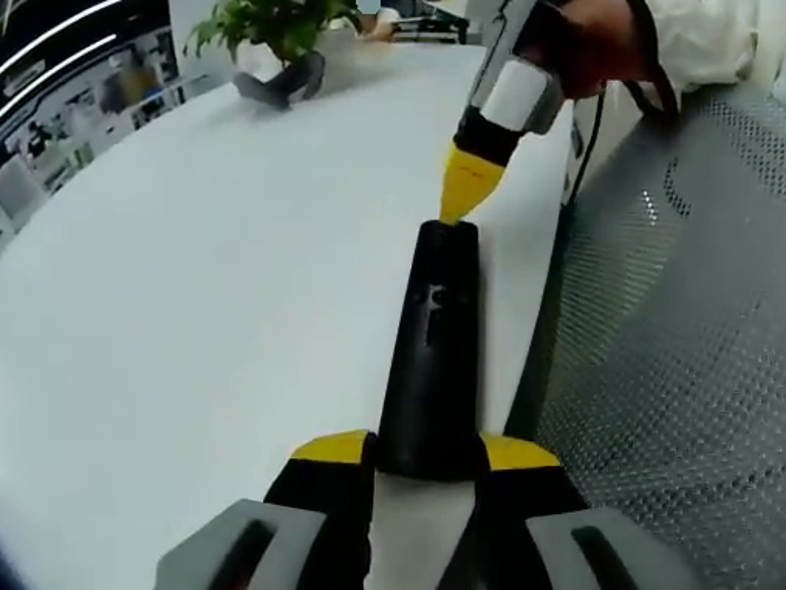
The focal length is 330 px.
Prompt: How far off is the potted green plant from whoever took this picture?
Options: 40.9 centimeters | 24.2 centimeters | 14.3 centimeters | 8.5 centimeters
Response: 40.9 centimeters

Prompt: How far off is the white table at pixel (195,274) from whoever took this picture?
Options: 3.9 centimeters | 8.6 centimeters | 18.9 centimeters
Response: 18.9 centimeters

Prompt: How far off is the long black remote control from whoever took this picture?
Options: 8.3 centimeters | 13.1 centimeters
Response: 13.1 centimeters

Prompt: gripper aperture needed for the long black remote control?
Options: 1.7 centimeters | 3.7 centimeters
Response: 3.7 centimeters

